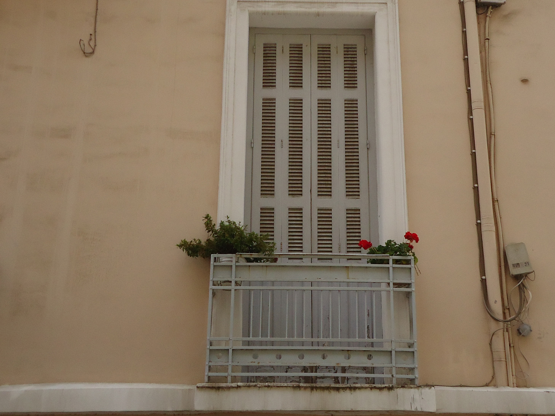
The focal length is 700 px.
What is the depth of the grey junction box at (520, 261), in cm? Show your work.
Opposite edges: (514, 243), (522, 274)
Real span ≈ 29.4 cm
Span in the image = √((522 - 514)² + (274 - 243)²) = 32 px
Distance from the camera = focal length × real span / span in the image = 700 × 29.4 / 32 = 643.1 cm
